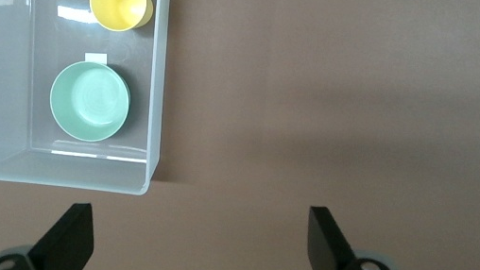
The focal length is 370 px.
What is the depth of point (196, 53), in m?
0.57
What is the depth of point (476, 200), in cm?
57.2
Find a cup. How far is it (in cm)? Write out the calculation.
Position in the image: (88, 93)
Opposite edges: (90, 62), (90, 141)
Size in pixels = 141 − 62 = 79 px
Real size ≈ 12.2 cm
Depth = focal length × real size / size in pixels = 370 × 12.2 / 79 = 57.1 cm
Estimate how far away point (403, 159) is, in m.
0.57
